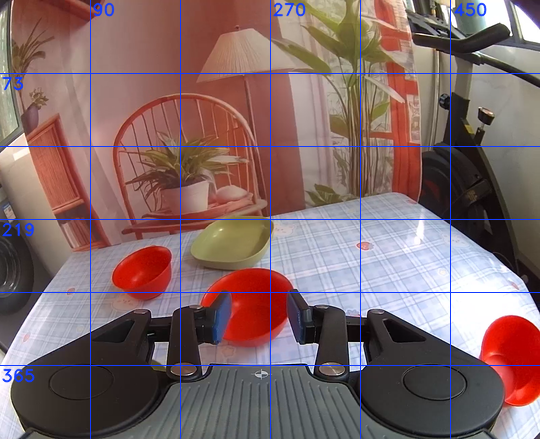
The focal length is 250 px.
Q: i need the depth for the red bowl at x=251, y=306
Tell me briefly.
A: Estimated at 0.348 m.
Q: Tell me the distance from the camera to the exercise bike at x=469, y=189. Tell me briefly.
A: About 0.537 m.
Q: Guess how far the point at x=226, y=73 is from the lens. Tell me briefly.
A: Its depth is about 0.526 m.
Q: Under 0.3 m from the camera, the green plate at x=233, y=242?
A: Nope
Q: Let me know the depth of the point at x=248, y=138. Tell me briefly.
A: Looks like 0.630 m.
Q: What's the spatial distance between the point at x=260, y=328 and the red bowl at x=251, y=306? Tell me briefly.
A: My estimate is 0.041 m.
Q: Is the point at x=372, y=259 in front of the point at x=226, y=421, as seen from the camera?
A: Nope
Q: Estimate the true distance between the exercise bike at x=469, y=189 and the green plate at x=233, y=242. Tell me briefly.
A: Straight line: 0.684 m.
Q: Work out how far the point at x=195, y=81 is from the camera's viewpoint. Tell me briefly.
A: It's 0.531 m away.
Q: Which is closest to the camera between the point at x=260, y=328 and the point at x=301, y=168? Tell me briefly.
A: That's the point at x=260, y=328.
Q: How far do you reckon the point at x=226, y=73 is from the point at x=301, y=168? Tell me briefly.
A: That's roughly 0.335 m.
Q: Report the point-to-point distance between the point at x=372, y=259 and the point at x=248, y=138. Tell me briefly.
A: Somewhere around 0.436 m.
